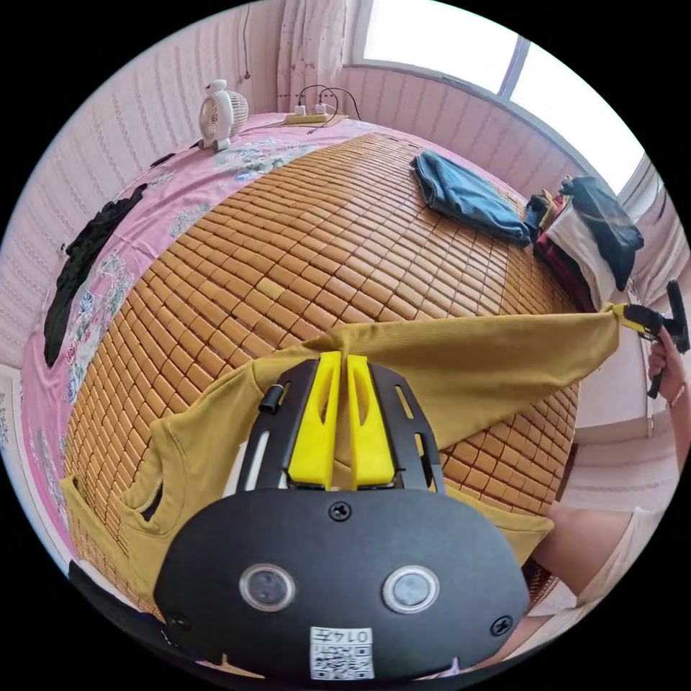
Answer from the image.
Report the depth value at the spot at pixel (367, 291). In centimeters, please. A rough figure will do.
It's roughly 31 centimeters from the lens.
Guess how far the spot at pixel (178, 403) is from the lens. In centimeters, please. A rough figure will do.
23 centimeters or so.
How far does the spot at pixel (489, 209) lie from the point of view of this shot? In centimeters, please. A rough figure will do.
The camera is 36 centimeters from the spot at pixel (489, 209).
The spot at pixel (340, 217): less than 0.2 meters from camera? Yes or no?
no
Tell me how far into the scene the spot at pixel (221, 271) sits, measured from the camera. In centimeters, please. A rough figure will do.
About 30 centimeters from the camera.
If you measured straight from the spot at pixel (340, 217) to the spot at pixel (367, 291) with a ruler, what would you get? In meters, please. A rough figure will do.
About 0.19 meters.
